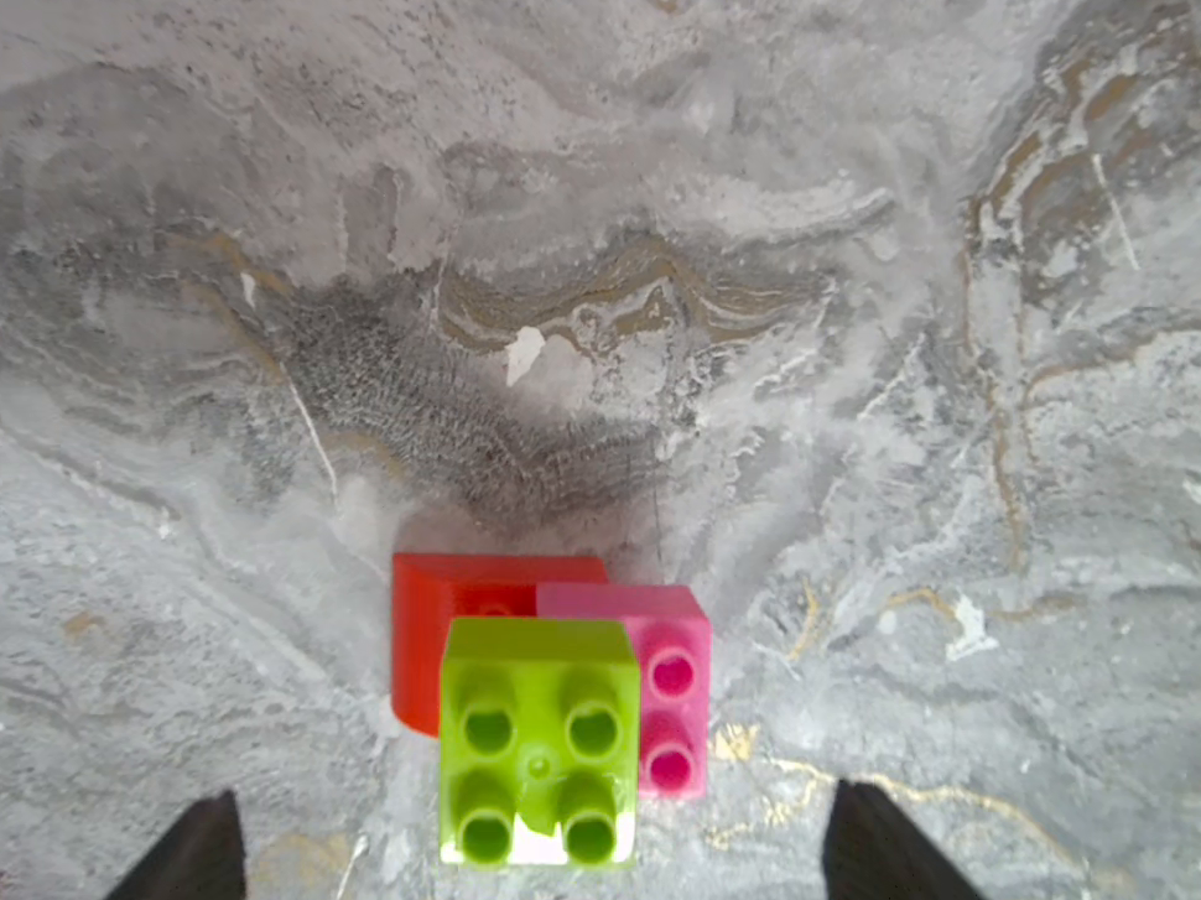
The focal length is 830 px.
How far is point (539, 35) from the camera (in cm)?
18.1
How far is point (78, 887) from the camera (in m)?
0.19
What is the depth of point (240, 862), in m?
0.09
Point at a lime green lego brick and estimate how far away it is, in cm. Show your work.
Position in the image: (536, 680)
Edges: (440, 741), (637, 744)
Span in pixels = sqrt((637 - 440)^2 + (744 - 741)^2) = 197 px
Real span ≈ 3.1 cm
Depth = focal length * real span / span in pixels = 830 * 3.1 / 197 = 13.1 cm
